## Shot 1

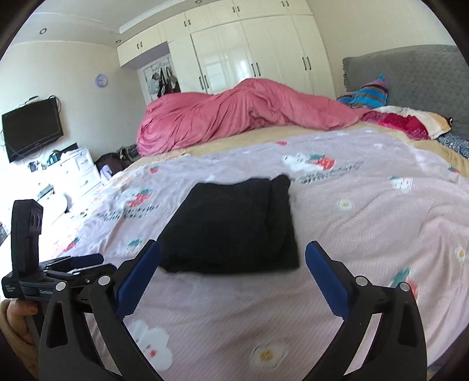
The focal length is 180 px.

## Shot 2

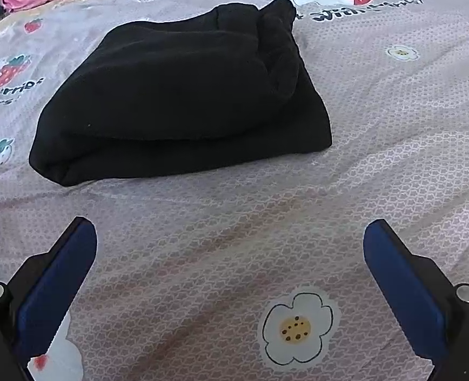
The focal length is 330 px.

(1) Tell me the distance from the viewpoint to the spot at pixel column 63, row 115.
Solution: Its depth is about 20.0 cm.
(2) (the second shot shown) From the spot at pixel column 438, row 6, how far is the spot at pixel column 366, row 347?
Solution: Around 43.9 cm.
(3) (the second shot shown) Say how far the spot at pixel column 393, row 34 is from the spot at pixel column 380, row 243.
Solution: About 29.5 cm, straight-line.
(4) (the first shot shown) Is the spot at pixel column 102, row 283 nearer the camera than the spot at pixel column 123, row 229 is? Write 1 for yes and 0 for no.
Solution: 1
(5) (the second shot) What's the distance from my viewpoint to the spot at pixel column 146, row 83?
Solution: It's 18.9 cm away.
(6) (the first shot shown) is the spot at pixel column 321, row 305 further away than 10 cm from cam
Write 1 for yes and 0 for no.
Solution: 1
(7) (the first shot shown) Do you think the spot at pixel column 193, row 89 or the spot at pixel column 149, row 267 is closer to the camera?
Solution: Going with the spot at pixel column 149, row 267.
